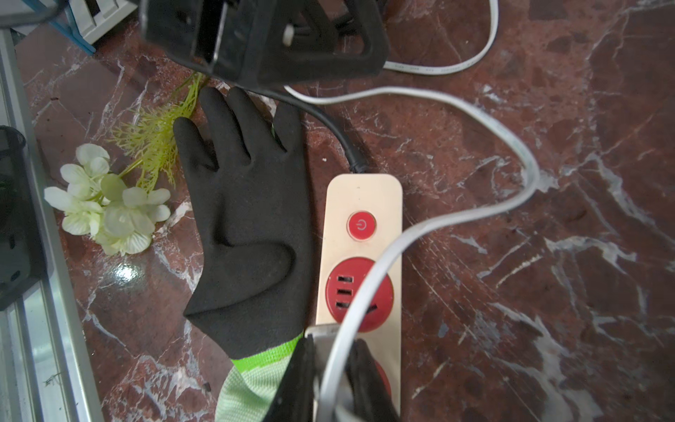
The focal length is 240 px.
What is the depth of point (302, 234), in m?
0.16
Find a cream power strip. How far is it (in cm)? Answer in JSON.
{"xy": [359, 197], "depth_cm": 14.3}
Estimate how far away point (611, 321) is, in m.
0.13
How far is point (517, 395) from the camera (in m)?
0.13
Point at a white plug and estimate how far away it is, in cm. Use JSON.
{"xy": [318, 331], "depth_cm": 9.3}
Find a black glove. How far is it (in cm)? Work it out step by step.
Pixel: (248, 219)
Edge pixels: (203, 255), (314, 249)
Span in the image = sqrt((314 - 203)**2 + (255 - 249)**2) = 111 px
True span ~ 8.2 cm
Distance = focal length * true span / span in the image = 240 * 8.2 / 111 = 17.7 cm
